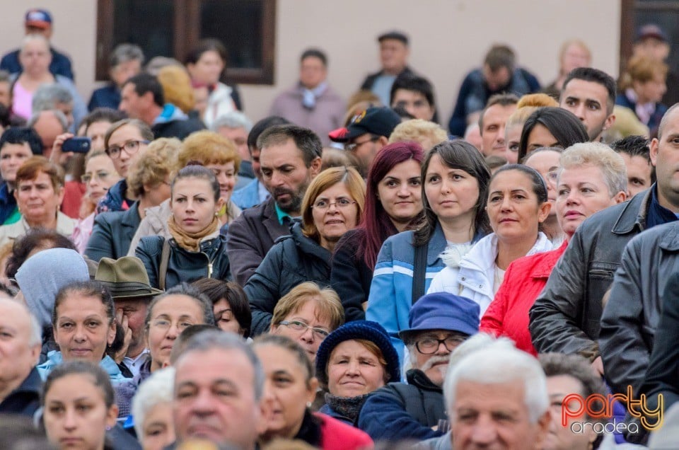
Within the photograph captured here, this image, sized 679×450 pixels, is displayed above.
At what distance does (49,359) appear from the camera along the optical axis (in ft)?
47.2

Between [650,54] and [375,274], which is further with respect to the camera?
[650,54]

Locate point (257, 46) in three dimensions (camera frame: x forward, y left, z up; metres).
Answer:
(28.19, 0.80, 1.72)

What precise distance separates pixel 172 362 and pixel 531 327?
5.08 feet

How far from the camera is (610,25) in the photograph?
27781 millimetres

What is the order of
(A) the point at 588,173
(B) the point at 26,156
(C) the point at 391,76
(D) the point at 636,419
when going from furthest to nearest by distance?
(C) the point at 391,76 → (B) the point at 26,156 → (A) the point at 588,173 → (D) the point at 636,419

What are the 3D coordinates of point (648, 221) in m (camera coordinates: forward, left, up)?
(12.39, -1.31, 0.01)

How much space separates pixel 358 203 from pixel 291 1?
12.4m

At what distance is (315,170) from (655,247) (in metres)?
6.28

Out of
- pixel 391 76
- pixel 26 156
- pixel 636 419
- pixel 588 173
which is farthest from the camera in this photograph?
pixel 391 76

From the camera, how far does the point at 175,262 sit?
54.7ft

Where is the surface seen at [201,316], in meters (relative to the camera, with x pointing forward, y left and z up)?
(13.98, 0.66, -0.44)

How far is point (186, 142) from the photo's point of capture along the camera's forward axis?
18.5 meters

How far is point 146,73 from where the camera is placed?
2341cm

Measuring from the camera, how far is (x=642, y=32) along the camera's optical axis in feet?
91.3

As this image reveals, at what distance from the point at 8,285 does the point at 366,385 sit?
10.0 feet

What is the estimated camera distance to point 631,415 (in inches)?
435

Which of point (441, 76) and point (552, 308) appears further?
point (441, 76)

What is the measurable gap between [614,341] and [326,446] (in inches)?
48.6

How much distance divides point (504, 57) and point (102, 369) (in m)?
14.5

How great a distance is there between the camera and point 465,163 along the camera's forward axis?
1465cm

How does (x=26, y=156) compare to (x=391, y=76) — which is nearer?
(x=26, y=156)

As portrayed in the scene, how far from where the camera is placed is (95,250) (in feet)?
59.2
